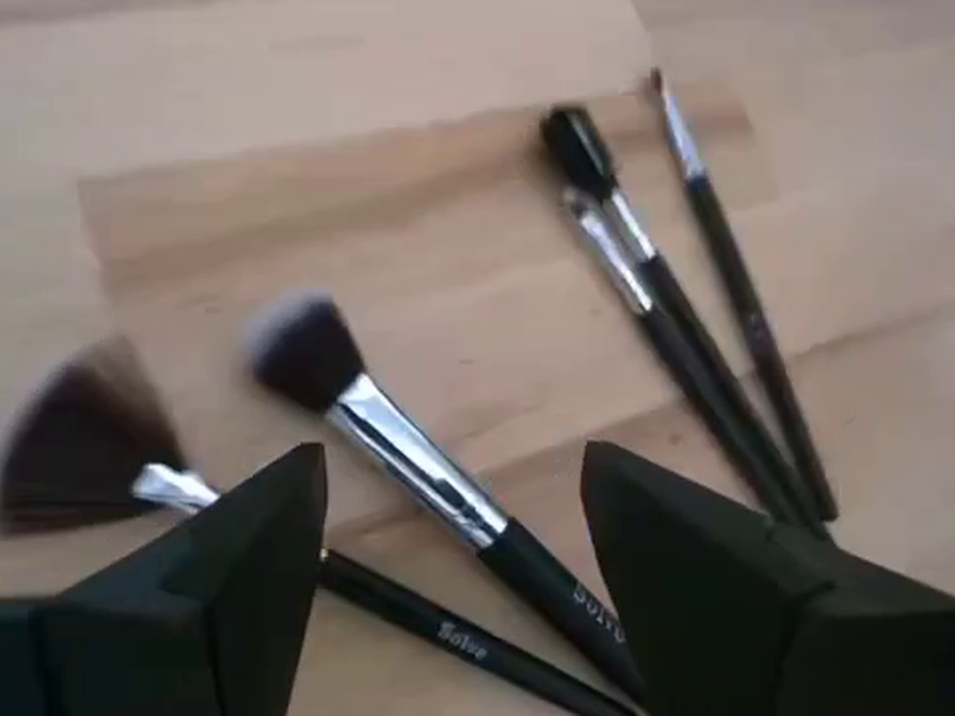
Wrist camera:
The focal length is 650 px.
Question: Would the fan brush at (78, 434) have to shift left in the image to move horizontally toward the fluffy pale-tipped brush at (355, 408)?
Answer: no

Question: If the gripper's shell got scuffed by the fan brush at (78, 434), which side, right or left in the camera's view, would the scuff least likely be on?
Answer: right

